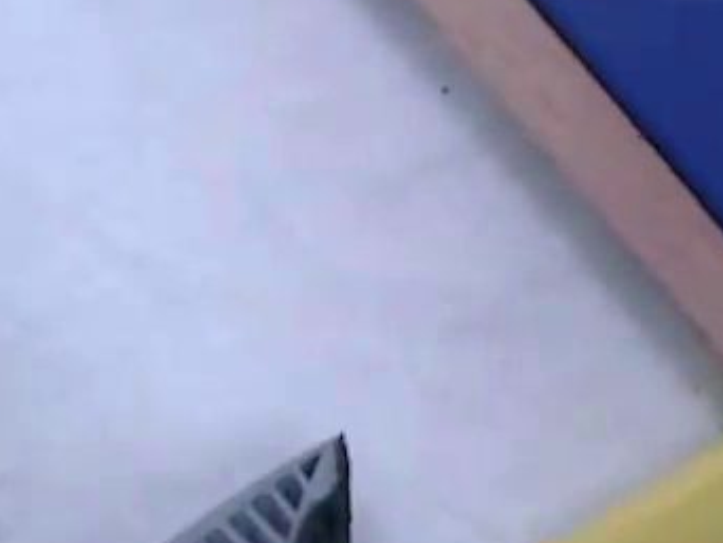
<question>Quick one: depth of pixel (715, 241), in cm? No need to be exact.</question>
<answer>12 cm</answer>
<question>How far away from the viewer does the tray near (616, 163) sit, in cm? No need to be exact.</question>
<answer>12 cm</answer>
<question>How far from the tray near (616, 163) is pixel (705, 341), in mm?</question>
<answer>27 mm</answer>
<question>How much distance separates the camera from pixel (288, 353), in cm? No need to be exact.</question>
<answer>14 cm</answer>
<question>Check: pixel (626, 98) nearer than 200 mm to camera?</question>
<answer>Yes</answer>
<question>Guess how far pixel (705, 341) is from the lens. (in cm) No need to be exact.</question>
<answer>12 cm</answer>
